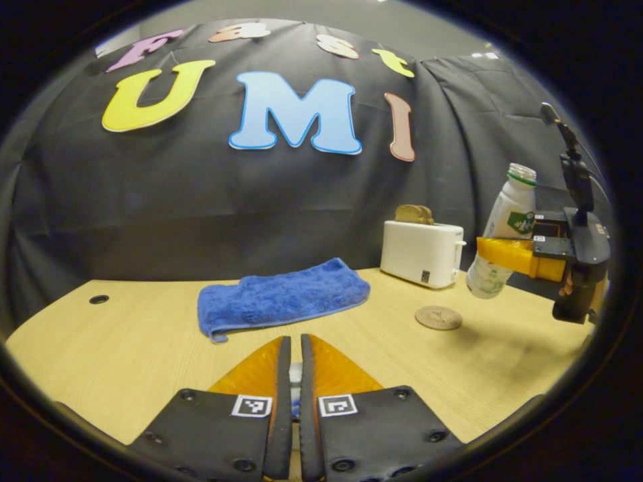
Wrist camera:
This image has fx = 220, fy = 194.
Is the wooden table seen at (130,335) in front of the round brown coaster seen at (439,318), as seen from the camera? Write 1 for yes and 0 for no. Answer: 1
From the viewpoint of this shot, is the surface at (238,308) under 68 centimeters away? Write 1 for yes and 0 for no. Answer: 1
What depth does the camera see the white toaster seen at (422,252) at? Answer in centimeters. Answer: Its depth is about 49.1 centimeters.
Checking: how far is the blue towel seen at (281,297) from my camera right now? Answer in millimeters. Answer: 378 millimeters or so.
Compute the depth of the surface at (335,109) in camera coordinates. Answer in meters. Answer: Somewhere near 0.542 meters.
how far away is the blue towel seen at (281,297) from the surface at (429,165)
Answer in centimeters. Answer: About 76.1 centimeters apart.
